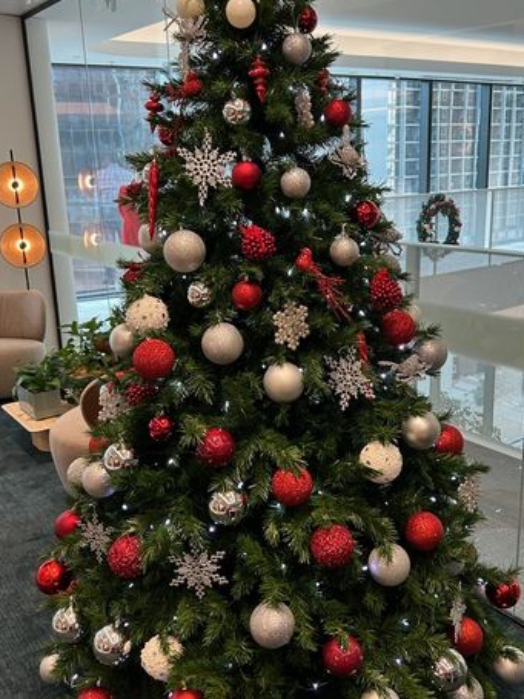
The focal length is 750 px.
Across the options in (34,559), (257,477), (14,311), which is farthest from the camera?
(14,311)

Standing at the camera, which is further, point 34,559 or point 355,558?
point 34,559

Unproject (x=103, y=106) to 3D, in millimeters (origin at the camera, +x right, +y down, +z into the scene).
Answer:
(-1174, -1803, 5582)

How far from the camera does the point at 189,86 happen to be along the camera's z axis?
6.45ft

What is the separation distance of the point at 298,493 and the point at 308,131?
3.09 feet

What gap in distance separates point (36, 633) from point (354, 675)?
1.49 metres

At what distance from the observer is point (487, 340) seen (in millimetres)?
3034

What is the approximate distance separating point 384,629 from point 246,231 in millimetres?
1141

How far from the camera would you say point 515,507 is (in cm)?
310

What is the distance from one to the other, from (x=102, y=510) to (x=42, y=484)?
225 cm

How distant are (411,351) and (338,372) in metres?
0.33

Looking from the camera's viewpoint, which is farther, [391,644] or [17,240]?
[17,240]

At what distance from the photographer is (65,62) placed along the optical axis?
616cm

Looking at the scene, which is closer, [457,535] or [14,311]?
[457,535]

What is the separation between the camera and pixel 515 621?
115 inches

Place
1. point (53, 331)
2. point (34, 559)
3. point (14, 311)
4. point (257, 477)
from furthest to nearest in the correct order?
1. point (53, 331)
2. point (14, 311)
3. point (34, 559)
4. point (257, 477)

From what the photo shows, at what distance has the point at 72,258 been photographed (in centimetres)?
694

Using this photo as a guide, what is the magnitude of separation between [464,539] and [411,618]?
0.29m

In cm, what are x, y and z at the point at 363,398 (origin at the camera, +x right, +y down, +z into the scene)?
(28, 14, 204)

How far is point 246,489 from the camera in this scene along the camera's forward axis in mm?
1949

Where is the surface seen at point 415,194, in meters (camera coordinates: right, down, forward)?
(0.66, -0.67, 3.21)

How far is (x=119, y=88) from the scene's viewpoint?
5269mm

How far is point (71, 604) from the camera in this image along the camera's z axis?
7.30ft
